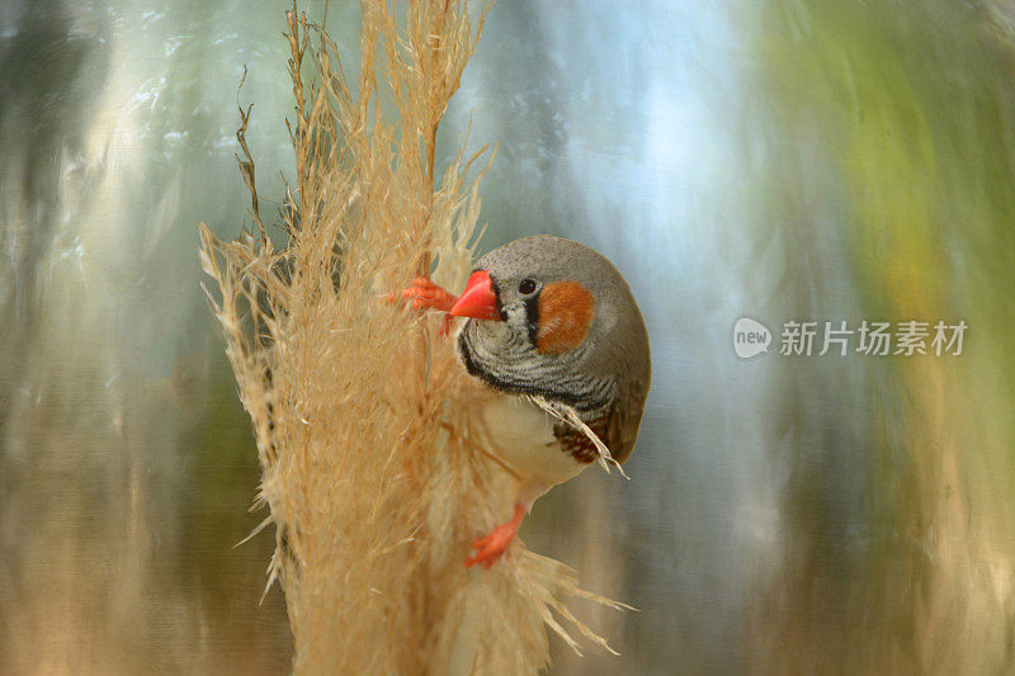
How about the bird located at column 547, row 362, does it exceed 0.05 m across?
No.
